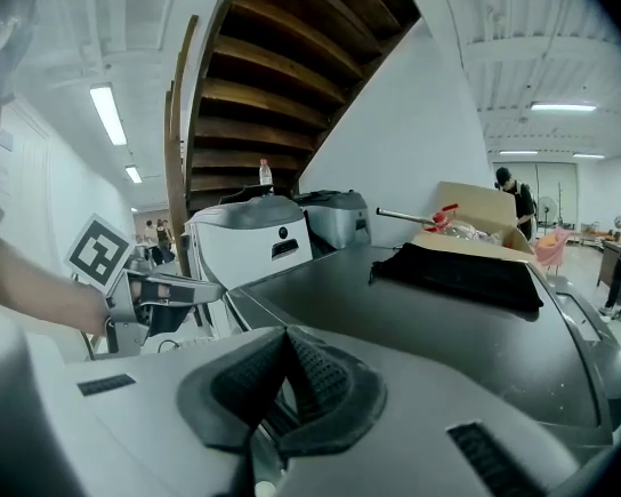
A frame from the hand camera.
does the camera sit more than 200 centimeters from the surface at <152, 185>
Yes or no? Yes.
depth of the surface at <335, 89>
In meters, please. 1.132 meters.
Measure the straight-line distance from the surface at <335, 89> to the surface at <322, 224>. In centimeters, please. 116.3 centimeters.
